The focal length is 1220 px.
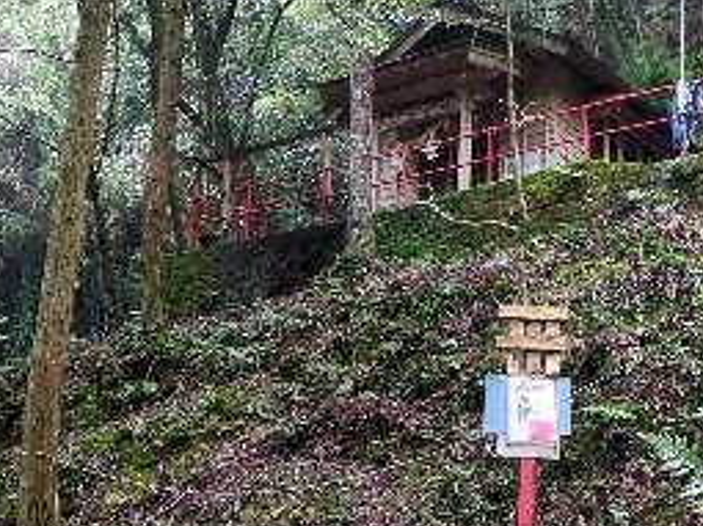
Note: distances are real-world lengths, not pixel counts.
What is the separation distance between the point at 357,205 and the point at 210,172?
19.1ft

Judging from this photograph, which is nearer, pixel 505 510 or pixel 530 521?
pixel 530 521

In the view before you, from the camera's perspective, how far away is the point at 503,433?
8270 millimetres

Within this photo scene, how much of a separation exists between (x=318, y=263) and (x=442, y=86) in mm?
4312

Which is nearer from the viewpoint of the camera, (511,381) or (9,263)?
(511,381)

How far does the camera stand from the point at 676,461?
523cm

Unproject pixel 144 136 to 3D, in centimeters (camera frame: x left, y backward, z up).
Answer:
(436, -2690, 272)

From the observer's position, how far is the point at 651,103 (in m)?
23.8

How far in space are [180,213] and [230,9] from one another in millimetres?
3784

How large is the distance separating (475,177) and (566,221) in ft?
21.9

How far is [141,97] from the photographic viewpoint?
26.2m

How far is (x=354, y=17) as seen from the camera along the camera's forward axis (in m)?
19.4

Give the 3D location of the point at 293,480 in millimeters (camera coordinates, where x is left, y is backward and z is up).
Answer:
(511, -11317, -1996)

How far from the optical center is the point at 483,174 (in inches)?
894

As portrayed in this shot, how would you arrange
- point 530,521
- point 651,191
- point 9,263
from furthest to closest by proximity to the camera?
1. point 9,263
2. point 651,191
3. point 530,521

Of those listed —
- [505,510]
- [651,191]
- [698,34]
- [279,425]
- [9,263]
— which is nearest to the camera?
[505,510]

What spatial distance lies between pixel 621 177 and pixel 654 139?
332 inches

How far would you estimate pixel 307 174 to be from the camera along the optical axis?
25553mm

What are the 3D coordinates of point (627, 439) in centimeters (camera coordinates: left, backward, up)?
(-220, -952, -141)

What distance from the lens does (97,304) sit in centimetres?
2830

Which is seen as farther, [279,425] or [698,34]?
[698,34]

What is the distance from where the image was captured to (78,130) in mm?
10929

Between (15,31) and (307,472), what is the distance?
88.2 feet
